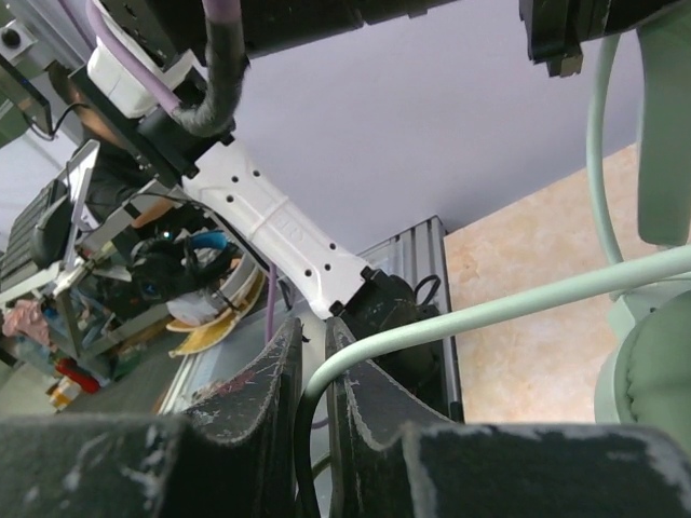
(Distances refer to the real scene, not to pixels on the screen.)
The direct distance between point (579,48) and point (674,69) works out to 4.5 cm.
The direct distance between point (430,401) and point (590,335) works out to 16.9 cm.
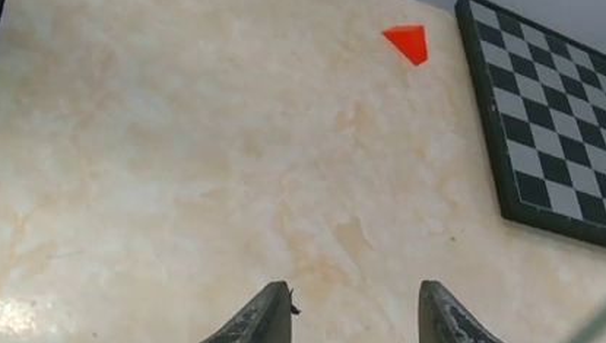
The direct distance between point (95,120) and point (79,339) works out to 15.0 cm.
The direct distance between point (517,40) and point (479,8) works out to 5.6 cm.
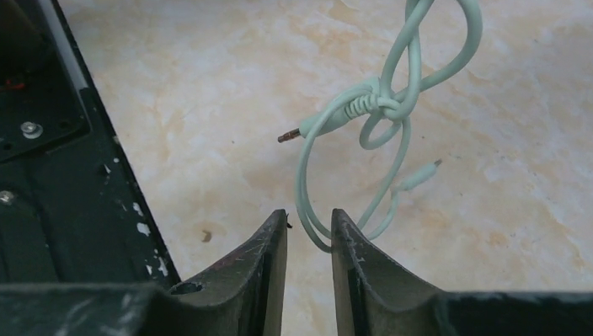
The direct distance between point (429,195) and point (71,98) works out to 30.0 cm.
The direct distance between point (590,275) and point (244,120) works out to 29.0 cm.
